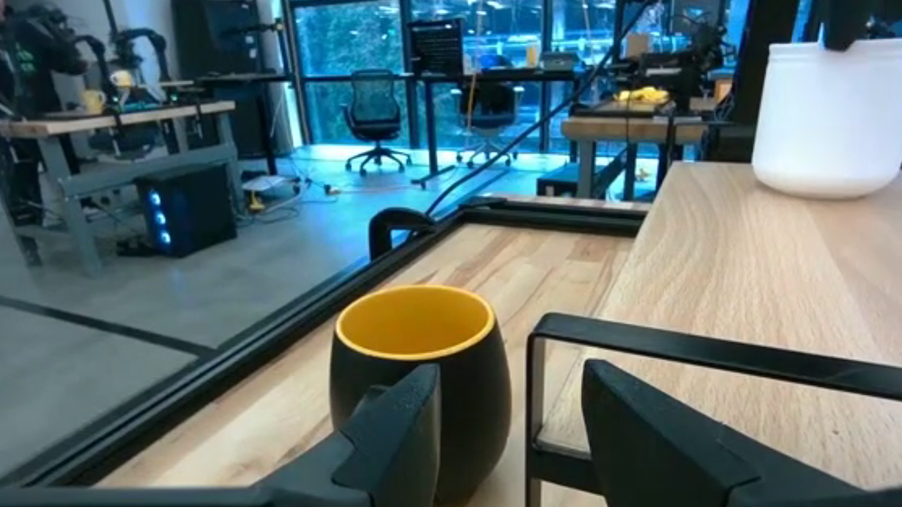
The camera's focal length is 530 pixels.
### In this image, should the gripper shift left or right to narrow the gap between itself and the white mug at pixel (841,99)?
right

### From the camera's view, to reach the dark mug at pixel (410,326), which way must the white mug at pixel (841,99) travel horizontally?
left

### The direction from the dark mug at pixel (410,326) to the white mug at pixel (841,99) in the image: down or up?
up

